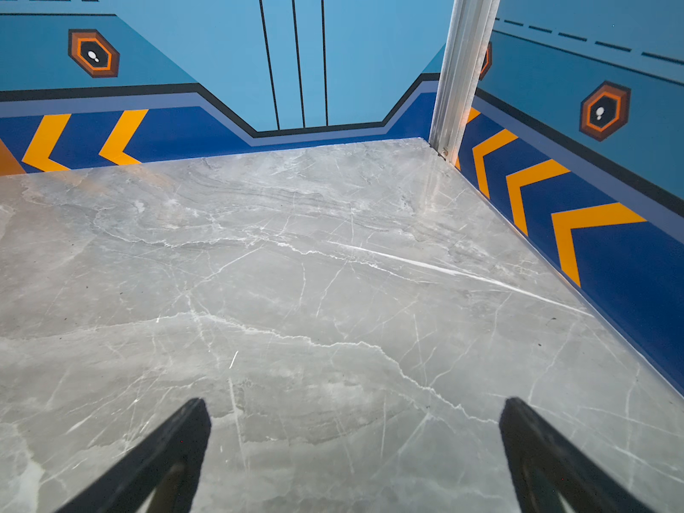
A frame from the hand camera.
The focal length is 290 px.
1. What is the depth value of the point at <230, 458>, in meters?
About 0.165 meters
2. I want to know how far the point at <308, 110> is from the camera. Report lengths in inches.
About 16.6 inches
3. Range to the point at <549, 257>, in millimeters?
About 331 millimeters
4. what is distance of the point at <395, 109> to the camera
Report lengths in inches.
About 17.7 inches
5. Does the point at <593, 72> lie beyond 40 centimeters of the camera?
No
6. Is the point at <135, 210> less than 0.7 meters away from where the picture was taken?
Yes
